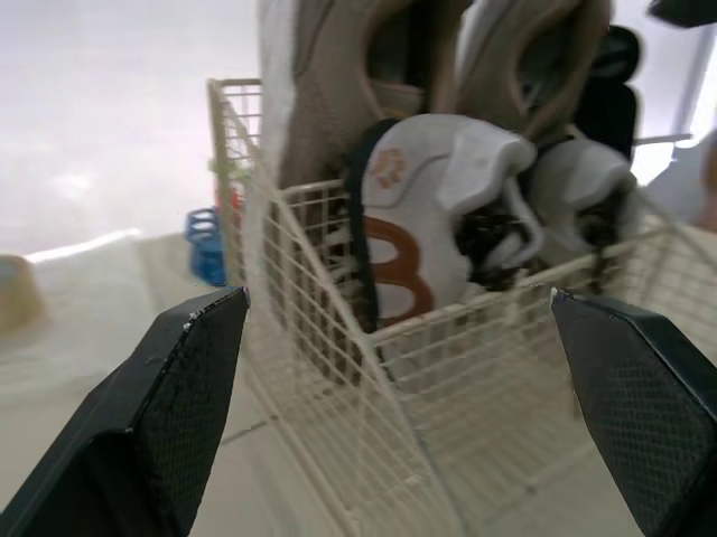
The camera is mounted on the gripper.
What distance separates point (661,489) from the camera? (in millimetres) 65 millimetres
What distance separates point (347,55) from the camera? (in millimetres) 189 millimetres
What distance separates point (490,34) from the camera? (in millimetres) 257 millimetres
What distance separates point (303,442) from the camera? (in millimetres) 297 millimetres
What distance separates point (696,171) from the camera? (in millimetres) 821 millimetres
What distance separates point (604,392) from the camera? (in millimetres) 80 millimetres
